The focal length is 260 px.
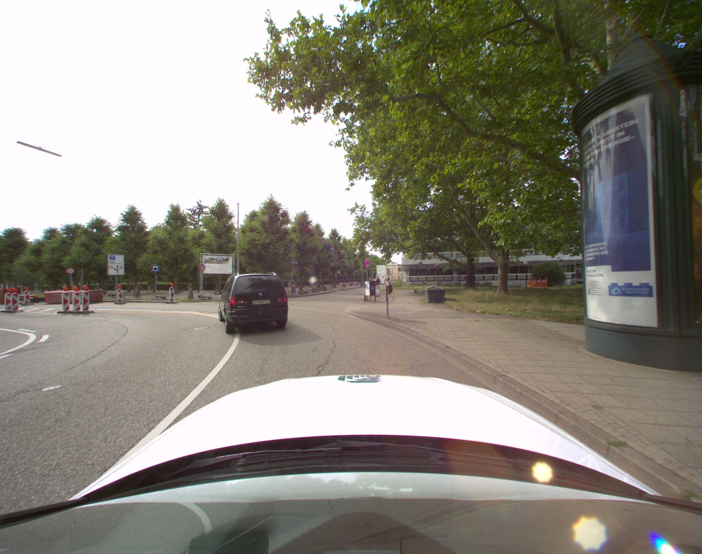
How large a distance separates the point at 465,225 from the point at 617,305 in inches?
797

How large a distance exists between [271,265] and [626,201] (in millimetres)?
25446

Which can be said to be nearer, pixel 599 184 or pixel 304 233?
pixel 599 184

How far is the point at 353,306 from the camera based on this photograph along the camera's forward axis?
1423 centimetres

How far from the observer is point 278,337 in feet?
22.7

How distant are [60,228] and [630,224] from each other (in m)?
56.5

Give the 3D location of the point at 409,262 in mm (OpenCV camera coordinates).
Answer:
(8690, -2030, 42978)

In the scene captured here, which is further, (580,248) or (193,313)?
(193,313)

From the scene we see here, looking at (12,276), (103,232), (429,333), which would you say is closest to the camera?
(429,333)

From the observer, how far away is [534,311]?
955 centimetres

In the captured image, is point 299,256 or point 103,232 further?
point 103,232

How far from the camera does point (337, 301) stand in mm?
17902

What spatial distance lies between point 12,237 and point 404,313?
7243 centimetres

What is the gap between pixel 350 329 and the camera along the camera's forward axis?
758 centimetres

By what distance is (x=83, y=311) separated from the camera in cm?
1485

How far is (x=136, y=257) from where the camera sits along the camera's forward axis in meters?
32.2

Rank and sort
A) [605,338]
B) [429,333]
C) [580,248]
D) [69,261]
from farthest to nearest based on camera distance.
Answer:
[69,261]
[429,333]
[580,248]
[605,338]

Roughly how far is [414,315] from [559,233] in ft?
15.8

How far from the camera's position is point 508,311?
9.21m

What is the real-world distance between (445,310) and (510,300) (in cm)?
539

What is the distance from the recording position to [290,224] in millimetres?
27633

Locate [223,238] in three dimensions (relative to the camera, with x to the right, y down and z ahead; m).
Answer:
(-14.28, -3.92, 28.36)

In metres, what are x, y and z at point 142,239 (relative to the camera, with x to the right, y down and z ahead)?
(-27.29, -4.55, 33.57)
